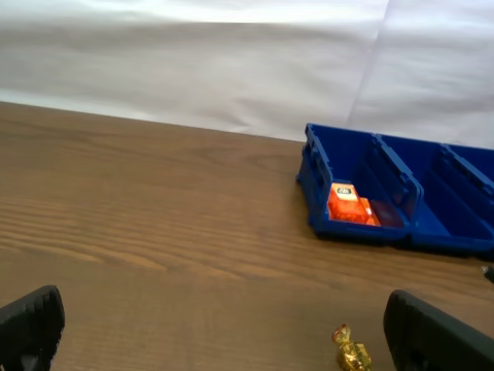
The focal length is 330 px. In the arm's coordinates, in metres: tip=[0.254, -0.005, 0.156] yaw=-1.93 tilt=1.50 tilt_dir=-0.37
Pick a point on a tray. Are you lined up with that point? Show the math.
Tray: pixel (410, 196)
Going straight down, the gripper lands: below the image
Gap right in the image ≈ 0.206 m
Gap up in the image ≈ 0.249 m
Image right, in the arm's axes = (cos(yaw), sin(yaw)) = (cos(-1.93), sin(-1.93)) = (-0.352, -0.936)
Image up, in the arm's axes = (-sin(yaw), cos(yaw)) = (0.936, -0.352)
Move = gap right · image right + gap up · image up = 0.206 · (-0.352, -0.936) + 0.249 · (0.936, -0.352) = (0.161, -0.280) m
Target = tip + move = (0.254, -0.005) + (0.161, -0.280) = (0.415, -0.285) m
Distance to move = √(0.161² + (-0.280)²) = 0.323 m
Lined up (within 0.02 m)? 0.323 ≥ 0.02, so no
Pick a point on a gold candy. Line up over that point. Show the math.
Gold candy: pixel (350, 351)
Going straight down, the gripper lands: below the image
Gap right in the image ≈ 0.119 m
Gap up in the image ≈ 0.098 m
Image right, in the arm's axes = (cos(yaw), sin(yaw)) = (cos(-1.93), sin(-1.93)) = (-0.352, -0.936)
Image up, in the arm's axes = (-sin(yaw), cos(yaw)) = (0.936, -0.352)
Move = gap right · image right + gap up · image up = 0.119 · (-0.352, -0.936) + 0.098 · (0.936, -0.352) = (0.050, -0.146) m
Target = tip + move = (0.254, -0.005) + (0.050, -0.146) = (0.304, -0.151) m
Distance to move = √(0.050² + (-0.146)²) = 0.154 m
Lined up already (within 0.02 m)? 0.154 ≥ 0.02, so no
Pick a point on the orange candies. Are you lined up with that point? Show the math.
Orange candies: pixel (350, 202)
Going straight down, the gripper lands: below the image
Gap right in the image ≈ 0.158 m
Gap up in the image ≈ 0.273 m
Image right, in the arm's axes = (cos(yaw), sin(yaw)) = (cos(-1.93), sin(-1.93)) = (-0.352, -0.936)
Image up, in the arm's axes = (-sin(yaw), cos(yaw)) = (0.936, -0.352)
Move = gap right · image right + gap up · image up = 0.158 · (-0.352, -0.936) + 0.273 · (0.936, -0.352) = (0.200, -0.244) m
Target = tip + move = (0.254, -0.005) + (0.200, -0.244) = (0.454, -0.249) m
Distance to move = √(0.200² + (-0.244)²) = 0.315 m
Lined up (within 0.02 m)? 0.315 ≥ 0.02, so no
